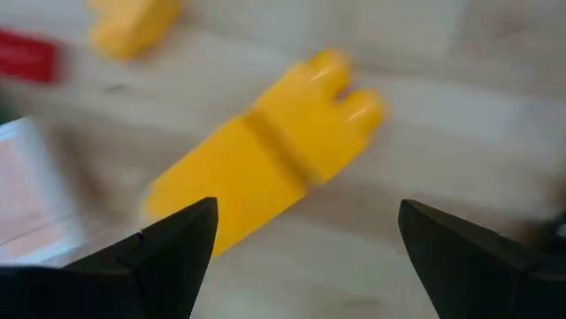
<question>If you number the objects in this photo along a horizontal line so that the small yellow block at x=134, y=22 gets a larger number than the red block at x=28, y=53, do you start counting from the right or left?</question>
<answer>left</answer>
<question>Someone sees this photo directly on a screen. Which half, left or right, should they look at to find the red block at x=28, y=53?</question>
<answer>left</answer>
